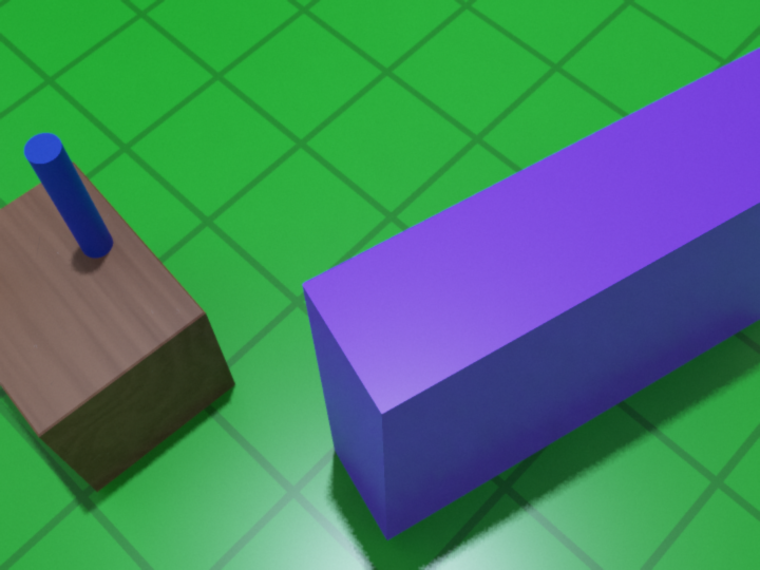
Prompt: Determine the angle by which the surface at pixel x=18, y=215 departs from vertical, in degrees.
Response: 90

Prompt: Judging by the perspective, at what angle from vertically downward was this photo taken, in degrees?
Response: 27

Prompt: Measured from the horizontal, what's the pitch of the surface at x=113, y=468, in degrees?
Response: 90

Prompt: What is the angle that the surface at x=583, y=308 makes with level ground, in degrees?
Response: 90

